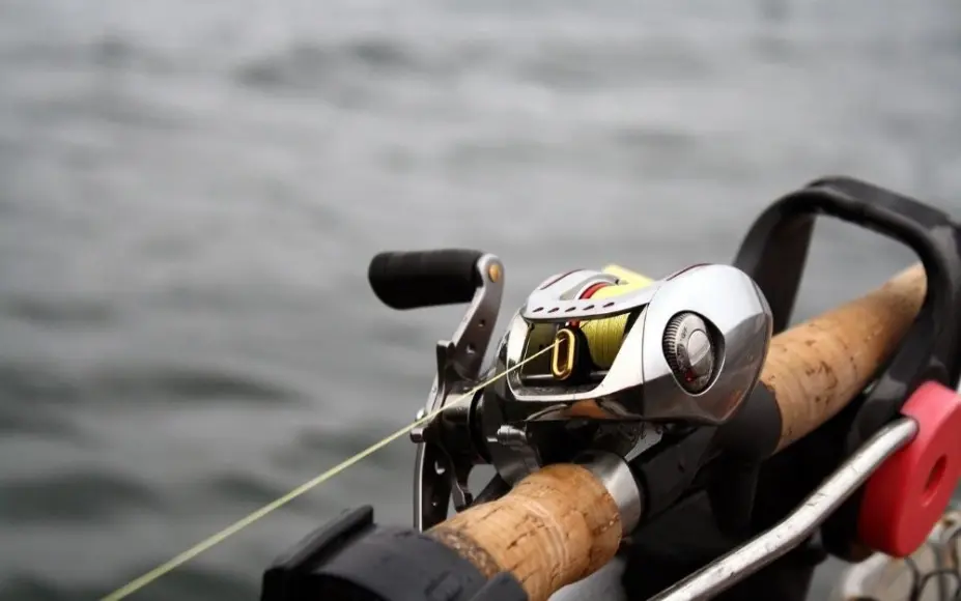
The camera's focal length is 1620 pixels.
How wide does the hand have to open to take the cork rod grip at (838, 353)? Approx. 2.5cm
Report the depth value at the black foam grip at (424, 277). Approx. 49.4cm
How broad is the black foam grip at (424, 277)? Approx. 1.7cm
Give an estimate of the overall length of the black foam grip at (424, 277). Approx. 3.3cm
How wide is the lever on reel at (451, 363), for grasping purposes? Approx. 1.3cm
